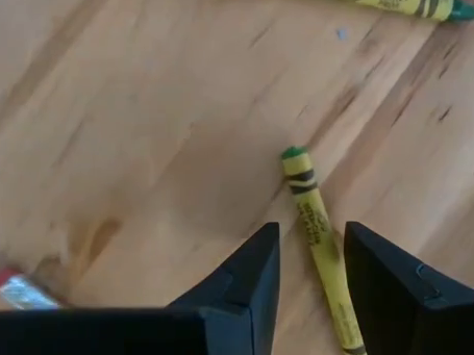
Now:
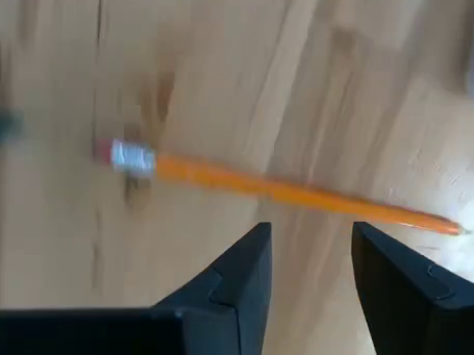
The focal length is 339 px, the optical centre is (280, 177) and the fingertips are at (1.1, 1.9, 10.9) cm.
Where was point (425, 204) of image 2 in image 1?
out of view
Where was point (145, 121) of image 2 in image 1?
[71, 258]
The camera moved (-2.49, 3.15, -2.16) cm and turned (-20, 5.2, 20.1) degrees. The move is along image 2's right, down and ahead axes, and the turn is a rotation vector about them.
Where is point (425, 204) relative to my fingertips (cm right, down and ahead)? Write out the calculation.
Same point in image 1: out of view, so can't triangulate
Depth ≈ 17.8 cm
Right of the camera = (x - centre x) * depth / focal length = (425 - 280) * 17.8 / 339 = 7.6 cm
Down from the camera = (y - centre y) * depth / focal length = (204 - 177) * 17.8 / 339 = 1.4 cm
From the fingertips = (right, down, depth) - fingertips = (7.6, 1.4, 17.8) - (1.1, 1.9, 10.9) = (6.5, -0.5, 6.9) cm
Is that point where the fingertips would close? no
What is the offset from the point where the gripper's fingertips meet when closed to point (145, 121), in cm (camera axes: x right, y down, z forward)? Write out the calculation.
Same point in image 1: (71, 258)
Lens distortion: small
Corrected for the turn = (71, 258) rotated by (20, -5.2, -20.1) degrees = (61, 214)
Disparity in y = 214 - 121 = 93 px
Pixels from centre = 214 - 177 = 37 px
Depth = (focal length * move down - pixels from centre * move ahead) / disparity = (339 * 3.15 - 37 * (-2.16)) / 93 = (1067.85 - (-79.92)) / 93 = 1147.77 / 93 = 12.3 cm
Right of the camera = (x - centre x) * depth / focal length = (145 - 280) * 12.3 / 339 = -4.9 cm
Down from the camera = (y - centre y) * depth / focal length = (121 - 177) * 12.3 / 339 = -2.0 cm
From the fingertips = (right, down, depth) - fingertips = (-4.9, -2.0, 12.3) - (1.1, 1.9, 10.9) = (-6.0, -3.9, 1.4) cm
Is that point where the fingertips would close? no
